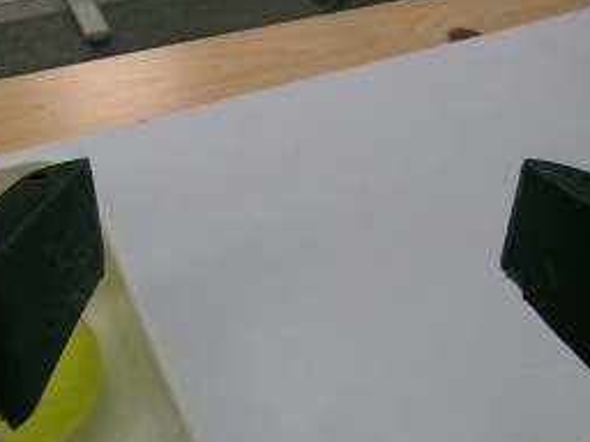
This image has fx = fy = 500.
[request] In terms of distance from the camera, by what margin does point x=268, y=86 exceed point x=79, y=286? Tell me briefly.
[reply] Point x=268, y=86 sits 33.3cm further back.
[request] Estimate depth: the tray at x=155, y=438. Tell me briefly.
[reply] 21.9cm from the camera.
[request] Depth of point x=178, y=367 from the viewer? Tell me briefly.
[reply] Approximately 24.3cm.
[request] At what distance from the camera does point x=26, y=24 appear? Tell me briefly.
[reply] Its depth is about 143.3cm.
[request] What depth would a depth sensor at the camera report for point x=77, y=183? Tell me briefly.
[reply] I'd estimate 8.6cm.
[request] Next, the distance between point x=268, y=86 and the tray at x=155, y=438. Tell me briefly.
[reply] approx 29.4cm
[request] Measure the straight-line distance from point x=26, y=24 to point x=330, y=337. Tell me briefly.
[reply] Approximately 156.0cm.
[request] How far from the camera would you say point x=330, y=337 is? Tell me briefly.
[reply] About 26.6cm from the camera.
